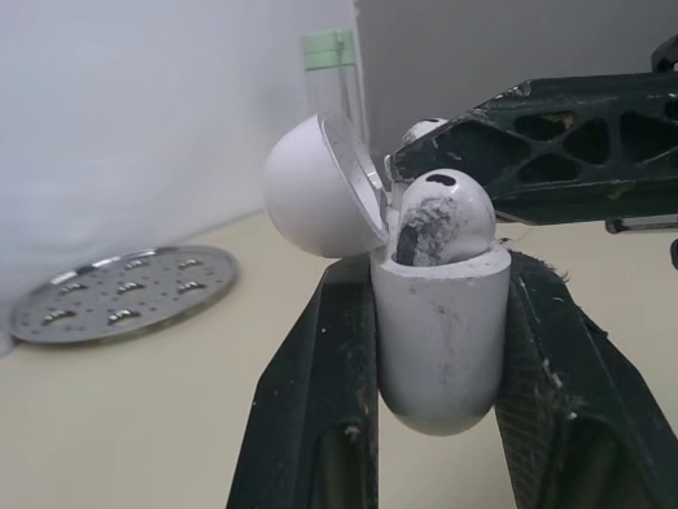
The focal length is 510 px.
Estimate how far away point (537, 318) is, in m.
0.068
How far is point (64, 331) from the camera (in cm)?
48.2
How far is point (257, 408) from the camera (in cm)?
6.1
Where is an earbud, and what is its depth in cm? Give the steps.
Pixel: (447, 218)
Edge pixels: (399, 217), (494, 217)
Size in the image = 494 - 399 = 95 px
Real size ≈ 1.4 cm
Depth = focal length · real size / size in the image = 510 · 1.4 / 95 = 7.5 cm
